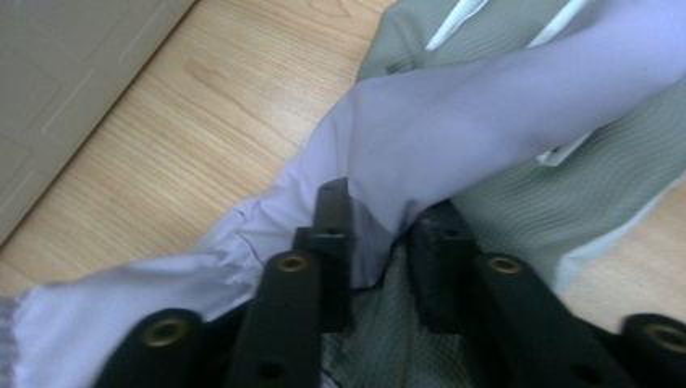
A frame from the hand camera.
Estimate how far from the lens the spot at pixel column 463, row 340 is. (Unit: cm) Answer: Roughly 7.9 centimetres from the viewpoint.
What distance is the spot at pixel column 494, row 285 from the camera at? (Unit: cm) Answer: 6.5 centimetres, roughly.
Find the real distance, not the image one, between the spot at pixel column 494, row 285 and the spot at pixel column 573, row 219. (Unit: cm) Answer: It comes to 5.0 centimetres.
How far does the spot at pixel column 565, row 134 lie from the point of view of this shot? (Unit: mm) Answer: I'd estimate 86 millimetres.
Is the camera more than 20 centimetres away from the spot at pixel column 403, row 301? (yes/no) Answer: No.
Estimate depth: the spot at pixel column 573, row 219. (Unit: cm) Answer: 9.8 centimetres.
